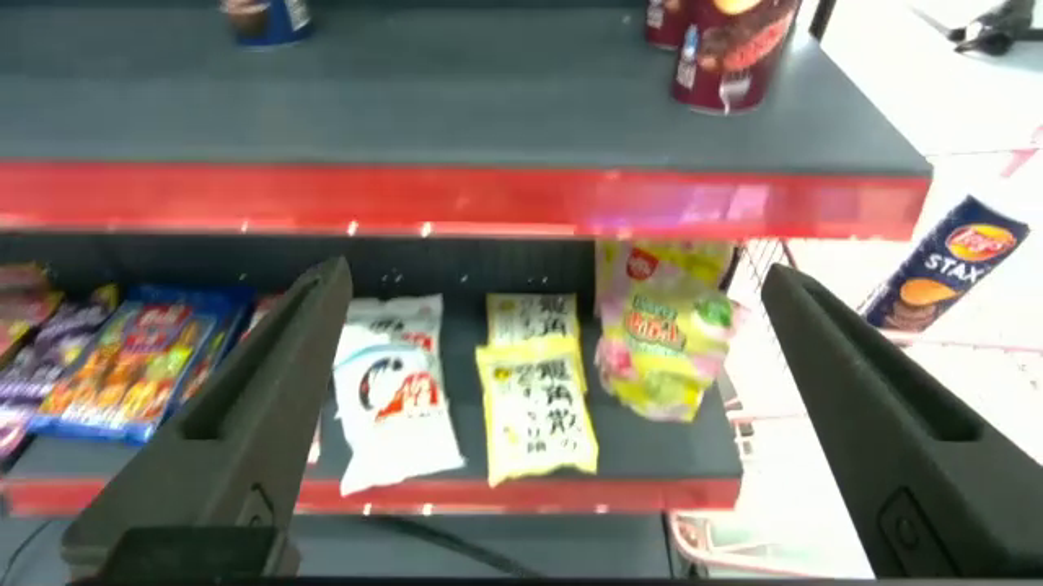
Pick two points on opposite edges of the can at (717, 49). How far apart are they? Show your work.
Actual size ≈ 6.1 cm
Opposite edges: (682, 44), (778, 60)
Size in pixels = √((778 - 682)² + (60 - 44)²) = 97 px
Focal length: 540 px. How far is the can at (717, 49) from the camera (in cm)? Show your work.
Depth = focal length · actual size / size in pixels = 540 · 6.1 / 97 = 34.0 cm
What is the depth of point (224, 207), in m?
0.328
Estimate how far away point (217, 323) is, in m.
0.737
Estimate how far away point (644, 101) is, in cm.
37.7
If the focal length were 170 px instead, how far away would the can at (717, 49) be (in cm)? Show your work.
Depth = focal length · actual size / size in pixels = 170 · 6.1 / 97 = 10.7 cm
